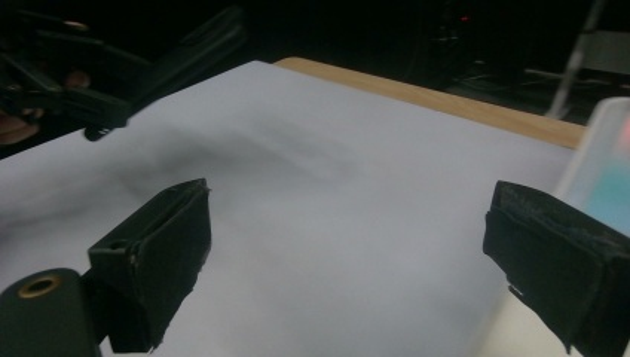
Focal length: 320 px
**Question:** depth check: pixel x=499, y=145 vs the box wall seen at x=602, y=171, which is farther
**Answer:** Pixel x=499, y=145

**Question:** Compare pixel x=511, y=198 with pixel x=367, y=52: which one is closer to the camera?
**Answer:** Pixel x=511, y=198

**Question:** What's the camera depth reading for pixel x=592, y=58, in millimeters? A rough figure will do. Spell it out.
**Answer:** One thousand two hundred eighty-eight millimetres

